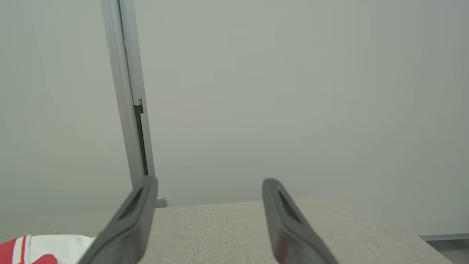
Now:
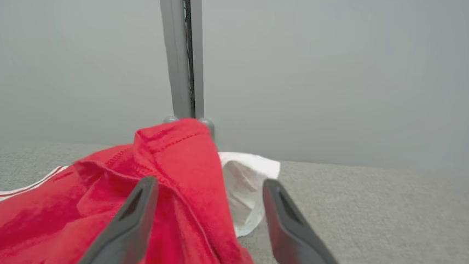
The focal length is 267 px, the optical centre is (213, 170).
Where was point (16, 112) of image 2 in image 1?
[15, 207]
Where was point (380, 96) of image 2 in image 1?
[289, 157]
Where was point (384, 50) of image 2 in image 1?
[281, 127]
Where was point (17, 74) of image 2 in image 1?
[22, 176]
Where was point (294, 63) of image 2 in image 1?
[227, 144]
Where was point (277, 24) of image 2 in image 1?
[211, 121]
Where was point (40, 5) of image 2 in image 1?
[48, 126]
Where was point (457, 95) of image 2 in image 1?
[338, 147]
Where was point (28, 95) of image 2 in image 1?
[28, 192]
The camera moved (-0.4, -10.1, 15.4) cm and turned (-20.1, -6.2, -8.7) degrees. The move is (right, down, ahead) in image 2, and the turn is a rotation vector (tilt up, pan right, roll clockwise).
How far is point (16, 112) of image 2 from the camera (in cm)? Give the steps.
Match in image 1: (15, 207)
Lens distortion: too large to triangulate
Estimated depth: about 58.4 cm
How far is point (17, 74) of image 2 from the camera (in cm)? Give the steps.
Match in image 1: (22, 176)
Lens distortion: too large to triangulate
Estimated depth: about 52.2 cm
